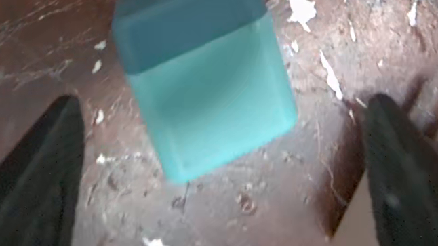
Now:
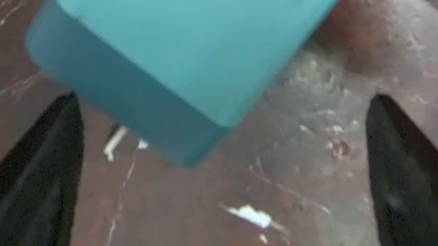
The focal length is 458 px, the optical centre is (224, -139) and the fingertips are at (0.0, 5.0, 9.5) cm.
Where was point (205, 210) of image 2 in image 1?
[125, 236]
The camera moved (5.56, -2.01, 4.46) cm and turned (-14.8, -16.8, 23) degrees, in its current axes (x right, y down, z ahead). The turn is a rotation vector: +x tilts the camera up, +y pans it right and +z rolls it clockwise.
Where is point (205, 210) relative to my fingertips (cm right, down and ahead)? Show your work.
In image 1: (125, 236)
Lens distortion: small
Corrected for the turn = (125, 236) rotated by (14.8, 16.8, -23) degrees = (375, 60)
Disparity in x = 375 − 205 = 170 px
Pixels from centre = 375 − 224 = 151 px
Depth = (focal length × move right − pixels from centre × move ahead) ÷ disparity = (458 × 5.56 − 151 × 4.46) ÷ 170 = (2546.48 − 673.46) ÷ 170 = 1873.02 ÷ 170 = 11.0 cm
Right of the camera ≈ -0.5 cm
Down from the camera ≈ 7.9 cm
Offset = (right, down, depth) − fingertips = (-0.5, 7.9, 11.0) − (0.0, 5.0, 9.5) = (-0.5, 2.9, 1.5) cm
If I closed now, would that point be between the fingertips? no
